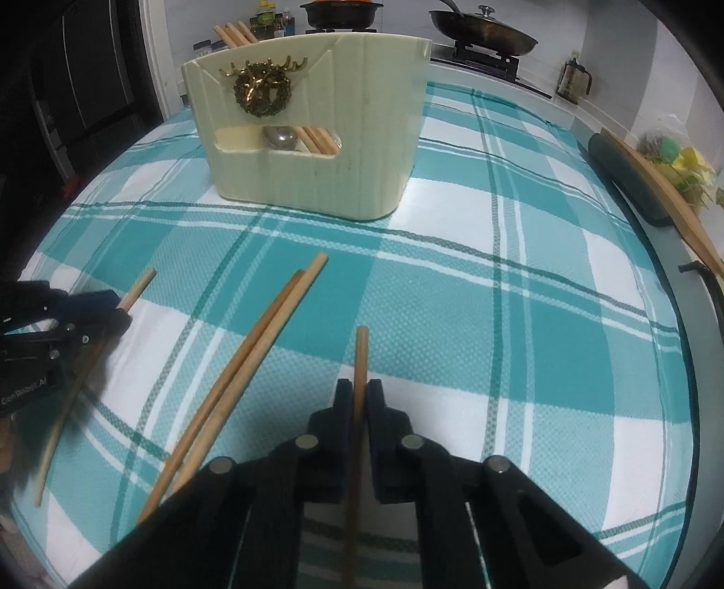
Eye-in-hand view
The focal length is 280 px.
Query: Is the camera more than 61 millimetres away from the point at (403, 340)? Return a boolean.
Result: true
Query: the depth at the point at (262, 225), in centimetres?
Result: approximately 18.0 centimetres
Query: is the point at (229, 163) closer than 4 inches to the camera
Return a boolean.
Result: false
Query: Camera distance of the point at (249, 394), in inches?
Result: approximately 4.8 inches
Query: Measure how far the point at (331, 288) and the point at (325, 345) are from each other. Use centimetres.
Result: approximately 3.5 centimetres
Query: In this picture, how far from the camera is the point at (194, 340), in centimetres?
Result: approximately 13.5 centimetres
